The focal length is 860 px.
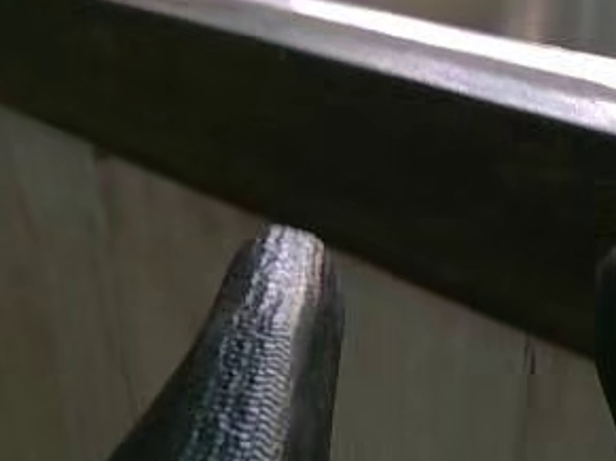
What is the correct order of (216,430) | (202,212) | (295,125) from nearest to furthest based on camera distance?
1. (216,430)
2. (295,125)
3. (202,212)

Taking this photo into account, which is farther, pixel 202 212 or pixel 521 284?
pixel 202 212

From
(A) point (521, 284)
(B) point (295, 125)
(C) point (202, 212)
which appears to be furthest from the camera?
(C) point (202, 212)

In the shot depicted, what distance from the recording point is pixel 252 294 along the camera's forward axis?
0.082 meters

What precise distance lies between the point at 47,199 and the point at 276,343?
1.561 feet

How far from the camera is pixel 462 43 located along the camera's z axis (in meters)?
0.294

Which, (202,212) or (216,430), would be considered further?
(202,212)

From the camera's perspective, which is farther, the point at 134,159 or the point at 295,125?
the point at 134,159

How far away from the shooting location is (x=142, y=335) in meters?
0.511

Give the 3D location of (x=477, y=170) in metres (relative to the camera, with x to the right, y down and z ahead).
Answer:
(0.052, -0.019, 0.260)

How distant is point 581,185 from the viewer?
23.5cm

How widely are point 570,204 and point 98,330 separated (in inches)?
14.99

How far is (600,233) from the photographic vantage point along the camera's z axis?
0.779ft

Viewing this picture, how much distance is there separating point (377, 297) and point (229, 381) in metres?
0.271

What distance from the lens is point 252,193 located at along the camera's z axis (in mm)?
353

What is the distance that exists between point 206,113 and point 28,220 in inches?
9.86

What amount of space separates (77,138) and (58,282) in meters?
0.136

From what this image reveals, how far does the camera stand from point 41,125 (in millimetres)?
488

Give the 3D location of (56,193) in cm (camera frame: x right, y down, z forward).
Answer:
(-14.4, -2.2, 51.3)

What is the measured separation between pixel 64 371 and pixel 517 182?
0.458 metres

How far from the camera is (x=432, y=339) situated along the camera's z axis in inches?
12.86

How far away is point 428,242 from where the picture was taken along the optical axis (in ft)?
0.951

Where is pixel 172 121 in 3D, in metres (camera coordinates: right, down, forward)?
(-0.057, -0.047, 0.373)
